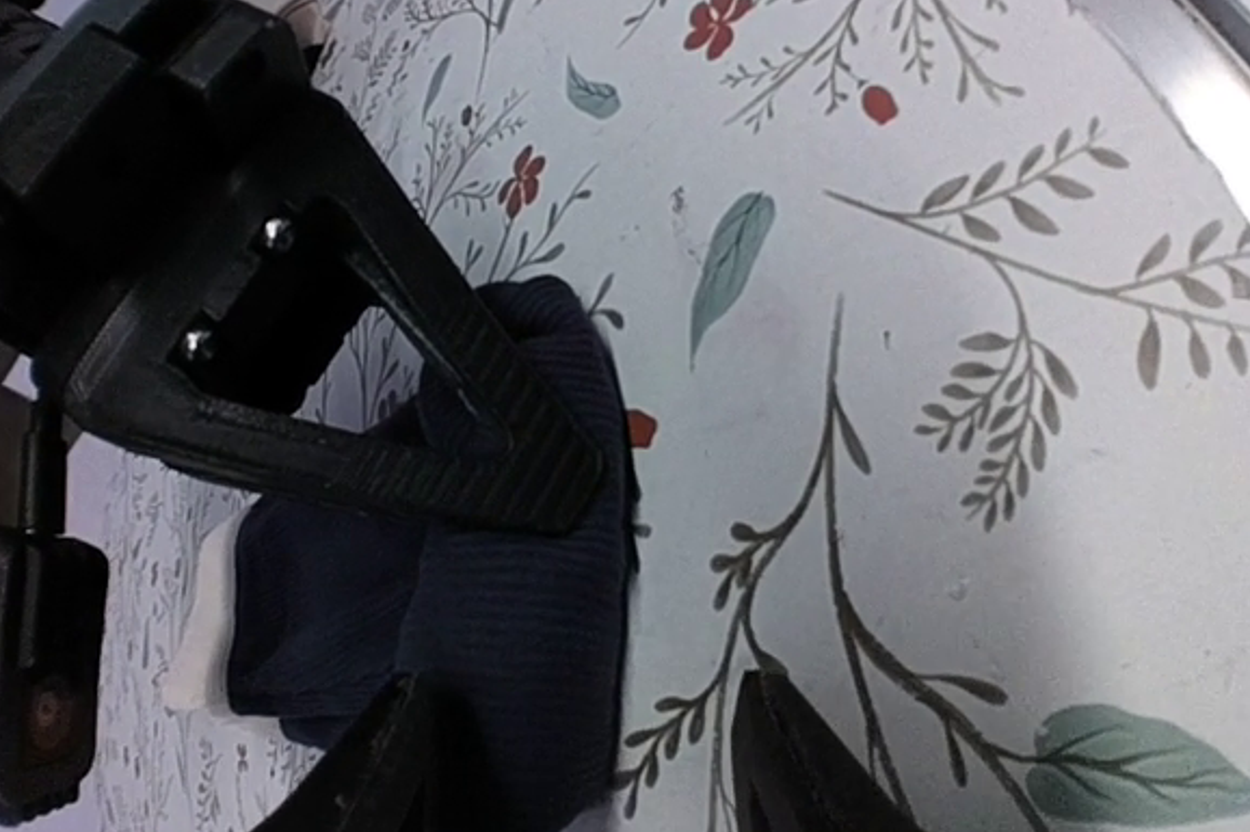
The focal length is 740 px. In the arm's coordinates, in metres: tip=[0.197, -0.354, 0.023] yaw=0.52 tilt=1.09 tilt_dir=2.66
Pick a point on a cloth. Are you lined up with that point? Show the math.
Cloth: at (355, 599)
Spot straight below the gripper: (680, 696)
Offset right in the picture ≈ -0.092 m
Offset up in the picture ≈ 0.016 m
Picture right, in the arm's axes = (cos(yaw), sin(yaw)) = (cos(0.52), sin(0.52)) = (0.868, 0.497)
Picture up, in the arm's axes = (-sin(yaw), cos(yaw)) = (-0.497, 0.868)
Move = offset right · picture right + offset up · picture up = -0.092 · (0.868, 0.497) + 0.016 · (-0.497, 0.868) = (-0.088, -0.032) m
Target = tip + move = (0.197, -0.354) + (-0.088, -0.032) = (0.109, -0.386) m
Distance to move = √((-0.088)² + (-0.032)²) = 0.094 m
Lined up (within 0.02 m)? 0.094 ≥ 0.02, so no
